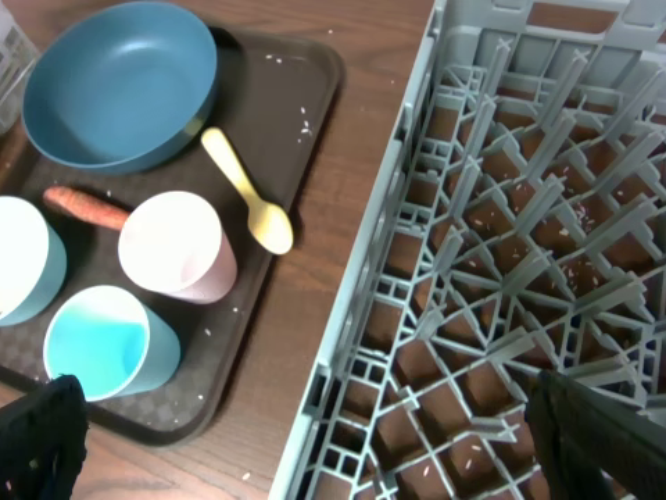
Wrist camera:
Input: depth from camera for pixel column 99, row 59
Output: The camera is 468 mm from pixel column 99, row 59.
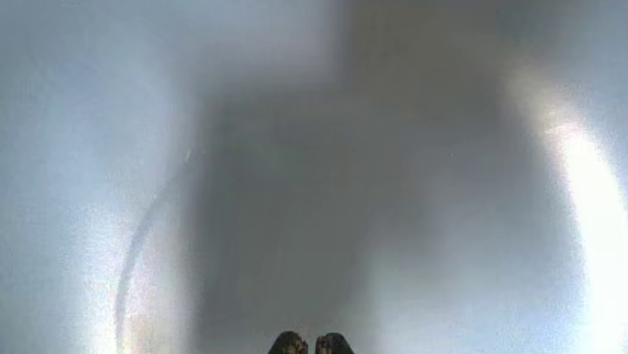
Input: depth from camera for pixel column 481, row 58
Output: The camera is 132 mm from pixel column 481, row 58.
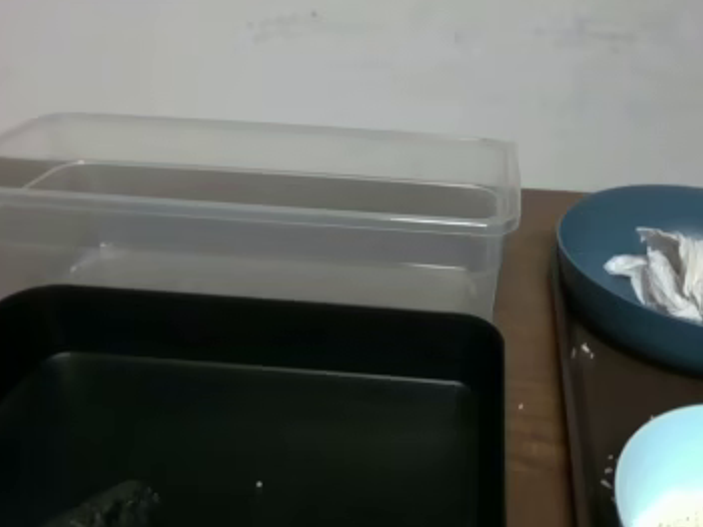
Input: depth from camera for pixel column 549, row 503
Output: The camera is 284 mm from pixel column 549, row 503.
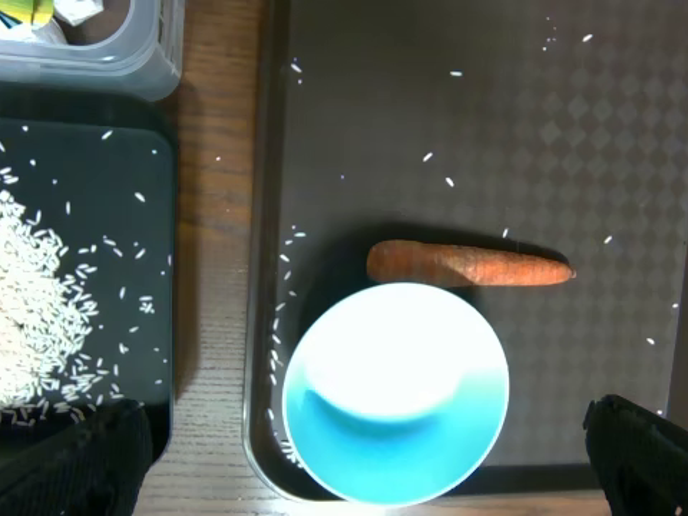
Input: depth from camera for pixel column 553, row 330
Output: The camera is 295 mm from pixel column 553, row 330.
